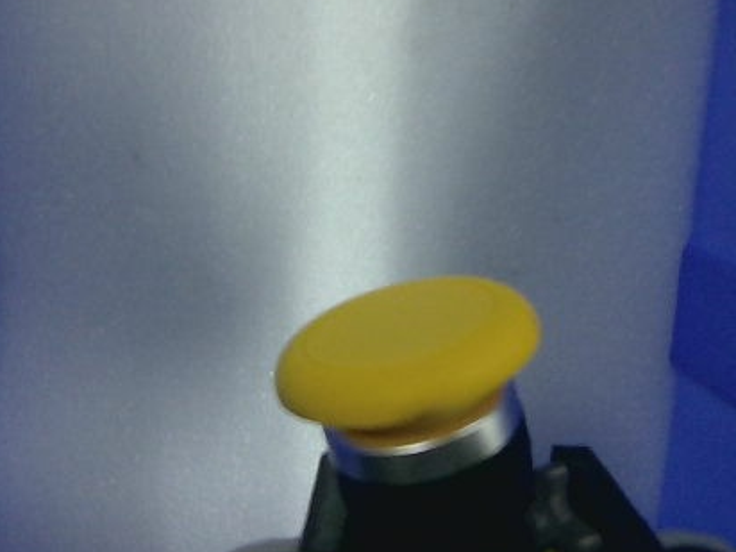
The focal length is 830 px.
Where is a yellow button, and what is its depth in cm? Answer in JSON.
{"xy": [406, 359], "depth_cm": 12.8}
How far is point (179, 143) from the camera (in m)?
0.19
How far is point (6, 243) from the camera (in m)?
0.19
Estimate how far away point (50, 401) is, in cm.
20.1
